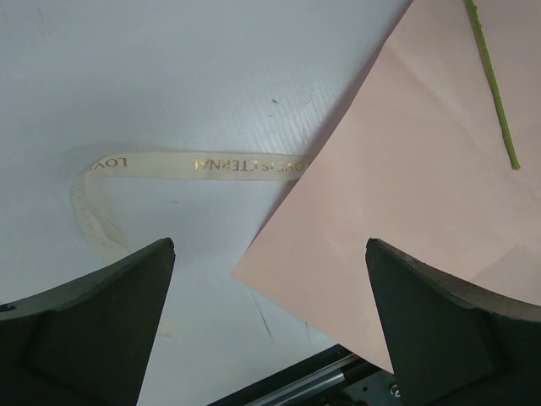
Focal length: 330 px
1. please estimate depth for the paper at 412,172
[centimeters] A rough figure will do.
34 cm
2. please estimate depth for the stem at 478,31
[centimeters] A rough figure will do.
32 cm
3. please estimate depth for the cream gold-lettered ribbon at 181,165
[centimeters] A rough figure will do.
29 cm
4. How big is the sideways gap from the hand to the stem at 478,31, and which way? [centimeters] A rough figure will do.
right: 20 cm
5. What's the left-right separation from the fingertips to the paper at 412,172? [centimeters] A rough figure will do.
right: 15 cm
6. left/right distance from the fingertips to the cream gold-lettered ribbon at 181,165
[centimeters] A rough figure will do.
left: 8 cm
